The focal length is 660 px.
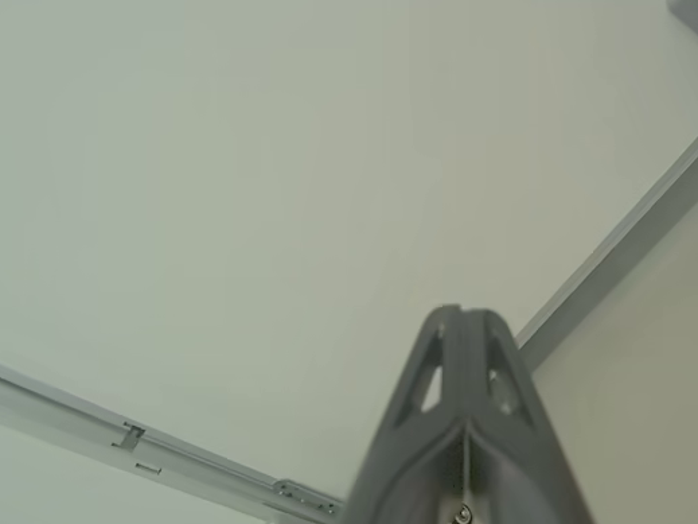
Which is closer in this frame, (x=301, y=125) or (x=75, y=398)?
(x=301, y=125)

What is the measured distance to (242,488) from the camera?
107.4 centimetres

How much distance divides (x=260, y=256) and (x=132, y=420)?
37.9 cm

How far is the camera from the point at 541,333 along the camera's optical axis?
989 millimetres

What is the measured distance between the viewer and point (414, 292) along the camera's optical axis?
3.113ft

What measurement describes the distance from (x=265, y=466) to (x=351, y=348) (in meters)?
0.296

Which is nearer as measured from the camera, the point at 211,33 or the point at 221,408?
the point at 211,33

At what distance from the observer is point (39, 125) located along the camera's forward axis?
0.865 m

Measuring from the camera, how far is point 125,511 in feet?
3.070

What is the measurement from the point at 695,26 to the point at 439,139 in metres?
0.331

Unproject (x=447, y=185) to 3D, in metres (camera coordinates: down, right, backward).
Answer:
(-0.100, 0.130, -0.862)

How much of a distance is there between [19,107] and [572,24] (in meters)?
0.672

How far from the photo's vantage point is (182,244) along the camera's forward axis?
3.075ft

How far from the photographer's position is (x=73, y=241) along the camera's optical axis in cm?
94.6

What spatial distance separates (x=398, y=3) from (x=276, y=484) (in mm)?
796

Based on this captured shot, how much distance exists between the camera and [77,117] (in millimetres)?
856

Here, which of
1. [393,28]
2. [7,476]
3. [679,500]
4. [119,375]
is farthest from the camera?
[119,375]

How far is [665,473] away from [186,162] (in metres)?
0.689

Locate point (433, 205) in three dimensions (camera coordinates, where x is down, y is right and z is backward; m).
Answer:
(-0.075, 0.114, -0.878)

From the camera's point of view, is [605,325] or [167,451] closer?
[605,325]

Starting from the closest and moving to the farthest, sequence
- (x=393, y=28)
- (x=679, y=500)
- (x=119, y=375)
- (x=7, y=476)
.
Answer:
(x=679, y=500)
(x=393, y=28)
(x=7, y=476)
(x=119, y=375)

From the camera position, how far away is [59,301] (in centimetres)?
99.6

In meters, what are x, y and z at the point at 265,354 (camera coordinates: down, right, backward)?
(0.143, -0.124, -1.024)
